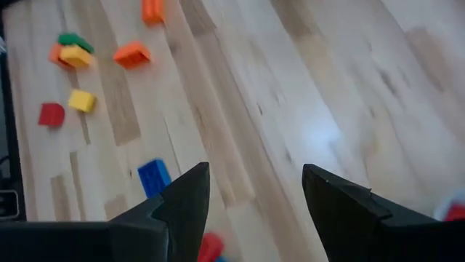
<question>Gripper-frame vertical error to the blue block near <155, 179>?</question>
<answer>117 millimeters down</answer>
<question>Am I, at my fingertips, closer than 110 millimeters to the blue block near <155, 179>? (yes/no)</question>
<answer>No</answer>
